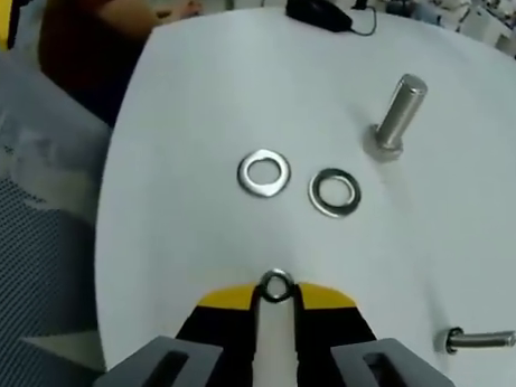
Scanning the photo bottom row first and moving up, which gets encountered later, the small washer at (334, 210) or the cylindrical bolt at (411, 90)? The cylindrical bolt.
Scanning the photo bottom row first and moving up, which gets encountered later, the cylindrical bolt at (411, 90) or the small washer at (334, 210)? The cylindrical bolt.
